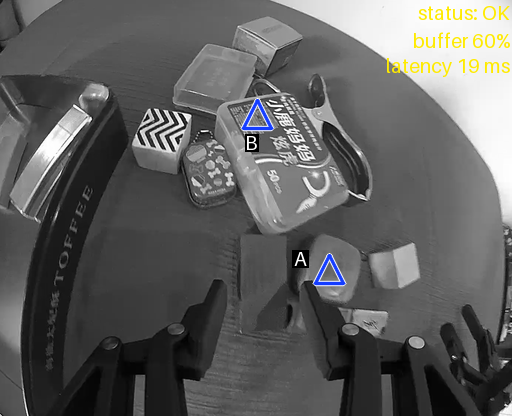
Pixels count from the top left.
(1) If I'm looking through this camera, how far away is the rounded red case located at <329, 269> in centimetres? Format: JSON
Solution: {"estimate_cm": 14.0}
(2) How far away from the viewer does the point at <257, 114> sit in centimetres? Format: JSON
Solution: {"estimate_cm": 13.8}
